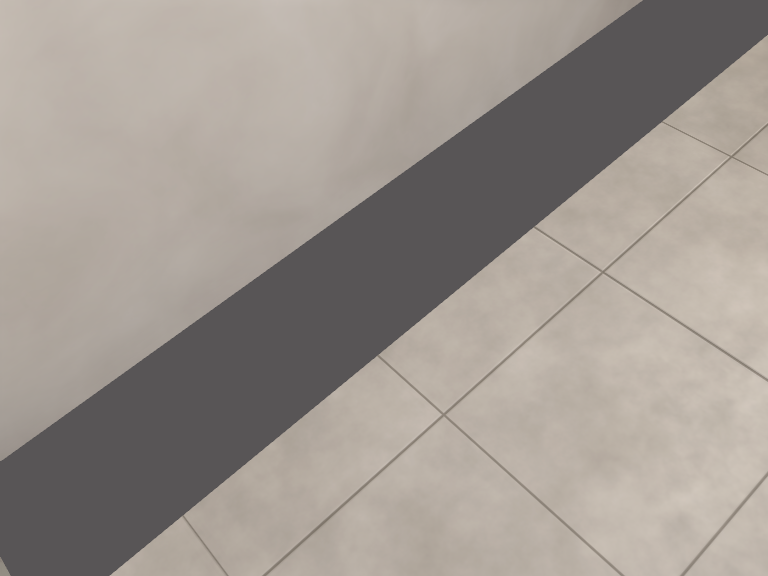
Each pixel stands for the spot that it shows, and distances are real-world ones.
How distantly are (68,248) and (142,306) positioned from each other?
24.3cm

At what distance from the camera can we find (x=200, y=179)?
1.454 m

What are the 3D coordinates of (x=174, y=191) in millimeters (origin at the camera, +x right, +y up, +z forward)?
(-407, 188, 1427)

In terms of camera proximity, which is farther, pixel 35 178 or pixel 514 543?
pixel 514 543

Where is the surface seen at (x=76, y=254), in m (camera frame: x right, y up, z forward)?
(-0.567, 0.062, 1.353)

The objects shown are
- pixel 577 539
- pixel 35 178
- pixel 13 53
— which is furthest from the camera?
pixel 577 539

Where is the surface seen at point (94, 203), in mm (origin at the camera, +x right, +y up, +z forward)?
(-520, 152, 1318)

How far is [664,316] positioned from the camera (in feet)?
5.098

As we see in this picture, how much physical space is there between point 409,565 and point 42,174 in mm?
918

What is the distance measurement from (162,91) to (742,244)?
1270mm

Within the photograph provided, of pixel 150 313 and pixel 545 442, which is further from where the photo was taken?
pixel 150 313

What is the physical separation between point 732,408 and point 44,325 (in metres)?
1.326

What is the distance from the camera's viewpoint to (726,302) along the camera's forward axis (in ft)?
5.114

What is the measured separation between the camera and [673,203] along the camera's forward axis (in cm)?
174.1

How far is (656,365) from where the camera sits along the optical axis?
1.486 meters

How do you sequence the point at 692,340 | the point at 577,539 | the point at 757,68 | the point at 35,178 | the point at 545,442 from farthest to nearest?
the point at 757,68
the point at 692,340
the point at 545,442
the point at 577,539
the point at 35,178

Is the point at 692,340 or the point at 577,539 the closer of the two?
the point at 577,539

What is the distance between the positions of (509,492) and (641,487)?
0.239 meters

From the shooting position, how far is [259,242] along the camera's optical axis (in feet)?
5.502

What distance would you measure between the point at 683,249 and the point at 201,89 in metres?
1.093

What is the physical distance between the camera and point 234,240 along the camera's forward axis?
161.8 centimetres

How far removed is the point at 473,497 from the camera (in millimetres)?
1360

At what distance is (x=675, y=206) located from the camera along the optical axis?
5.692ft
